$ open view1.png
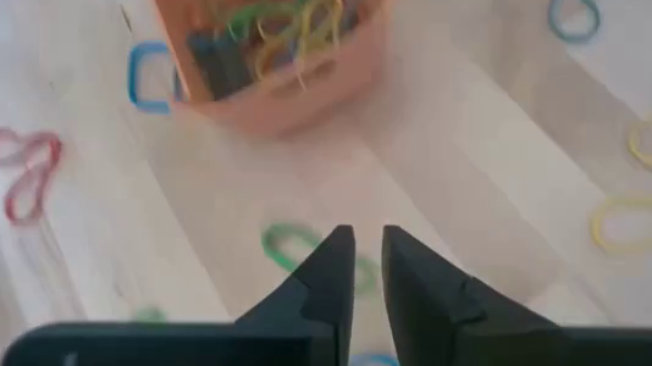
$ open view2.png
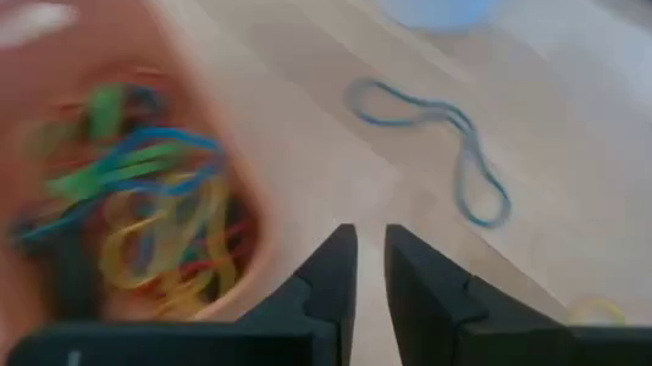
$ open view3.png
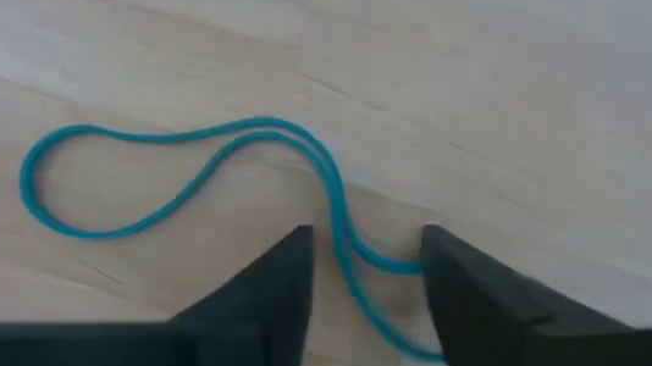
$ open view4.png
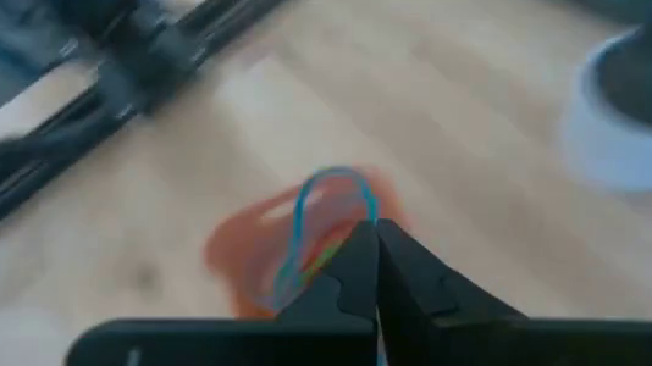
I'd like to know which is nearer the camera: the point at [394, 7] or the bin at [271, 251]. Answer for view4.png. The bin at [271, 251].
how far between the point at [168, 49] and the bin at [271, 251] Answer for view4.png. 266 millimeters.
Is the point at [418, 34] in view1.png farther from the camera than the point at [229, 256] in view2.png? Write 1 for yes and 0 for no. 1
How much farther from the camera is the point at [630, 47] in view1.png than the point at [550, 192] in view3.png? 154 millimeters.
